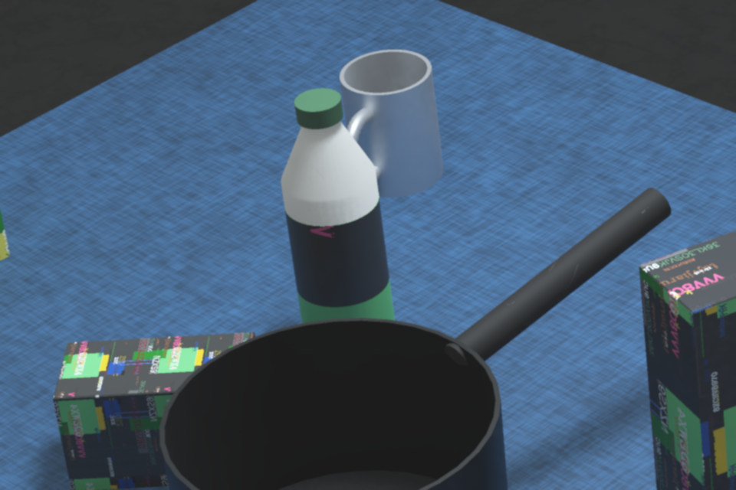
Estimate how far the surface at (335, 17) lies from the mug at (394, 119) in the physical scene. Answer in m. I'd say 0.30 metres.
Tell me how far into the scene the mug at (394, 119) sits, measured from the camera. Answer in m. Close to 2.20 metres.
what depth is the bottle at (334, 217) at
Answer in m. I'd say 1.99 metres.
How far does the camera sit from the surface at (423, 59) in m? The depth is 2.22 metres.
How long would a straight line from the surface at (287, 257) to the surface at (423, 59) be in m? 0.18 metres or so.
